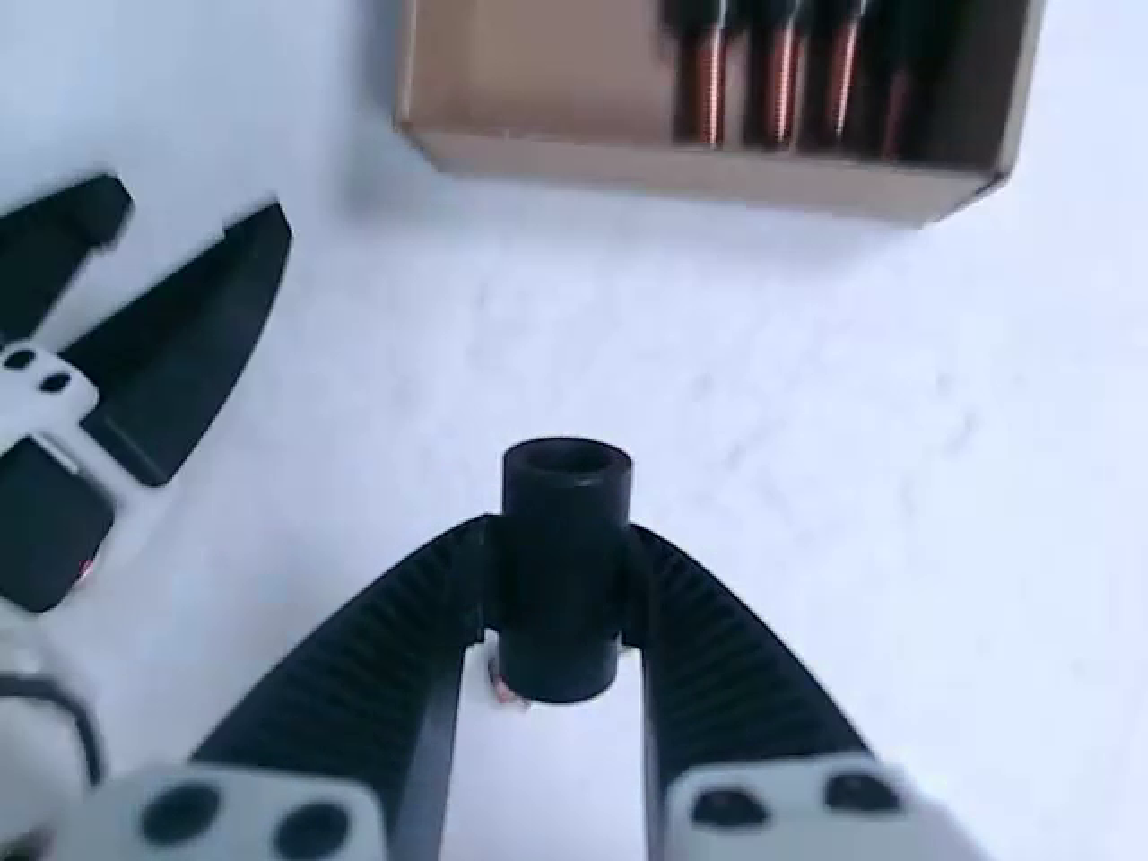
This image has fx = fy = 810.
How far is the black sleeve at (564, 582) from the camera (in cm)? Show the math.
True size: about 4.5 cm
Endpoints: (547, 704), (585, 439)
Apparent size = sqrt((585 - 547)^2 + (704 - 439)^2) = 268 px
Distance = focal length * true size / apparent size = 810 * 4.5 / 268 = 13.6 cm
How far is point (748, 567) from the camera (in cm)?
25.7
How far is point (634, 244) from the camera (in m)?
0.249
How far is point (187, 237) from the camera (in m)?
0.264
